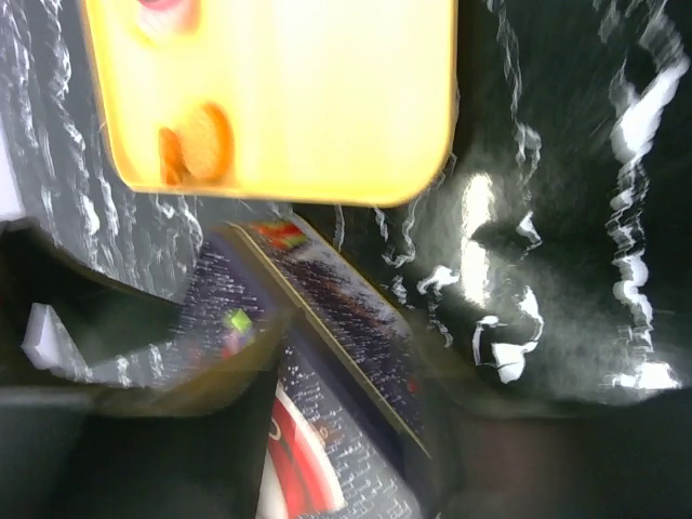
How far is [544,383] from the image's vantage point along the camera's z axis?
0.599 ft

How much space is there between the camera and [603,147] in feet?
0.49

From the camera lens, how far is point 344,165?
0.22 meters

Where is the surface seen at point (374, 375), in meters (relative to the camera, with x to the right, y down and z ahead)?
(0.010, 0.045, 0.171)

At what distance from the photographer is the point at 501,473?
2.03 inches

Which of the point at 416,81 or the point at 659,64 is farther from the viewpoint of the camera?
the point at 416,81

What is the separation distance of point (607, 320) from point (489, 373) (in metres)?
0.06

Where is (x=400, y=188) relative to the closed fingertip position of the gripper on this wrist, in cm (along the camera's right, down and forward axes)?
(2.5, -5.4, 4.8)

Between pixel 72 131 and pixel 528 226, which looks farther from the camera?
pixel 72 131

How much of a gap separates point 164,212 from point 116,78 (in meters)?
0.12

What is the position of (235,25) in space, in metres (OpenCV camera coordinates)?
(-0.067, -0.139, 0.244)

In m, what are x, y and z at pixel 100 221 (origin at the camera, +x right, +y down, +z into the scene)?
(-0.261, -0.045, 0.438)

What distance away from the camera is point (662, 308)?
149 millimetres

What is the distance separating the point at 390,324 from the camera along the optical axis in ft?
0.66

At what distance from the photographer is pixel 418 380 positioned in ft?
0.30

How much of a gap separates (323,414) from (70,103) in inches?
16.66

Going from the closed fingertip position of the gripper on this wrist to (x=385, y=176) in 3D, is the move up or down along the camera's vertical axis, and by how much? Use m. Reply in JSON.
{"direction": "up", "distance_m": 0.061}

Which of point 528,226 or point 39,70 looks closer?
point 528,226

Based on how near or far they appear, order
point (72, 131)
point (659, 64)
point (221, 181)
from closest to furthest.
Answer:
1. point (659, 64)
2. point (221, 181)
3. point (72, 131)

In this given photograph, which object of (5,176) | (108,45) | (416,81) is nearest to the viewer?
(416,81)

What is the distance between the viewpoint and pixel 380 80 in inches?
7.65

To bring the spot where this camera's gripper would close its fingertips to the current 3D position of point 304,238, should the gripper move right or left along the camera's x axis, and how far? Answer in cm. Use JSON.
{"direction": "left", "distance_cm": 2.3}

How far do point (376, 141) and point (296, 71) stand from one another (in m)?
0.06

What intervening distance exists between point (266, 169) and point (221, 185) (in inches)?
1.84

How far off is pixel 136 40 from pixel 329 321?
271 mm

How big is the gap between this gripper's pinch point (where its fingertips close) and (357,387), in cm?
3.3

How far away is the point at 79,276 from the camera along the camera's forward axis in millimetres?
237
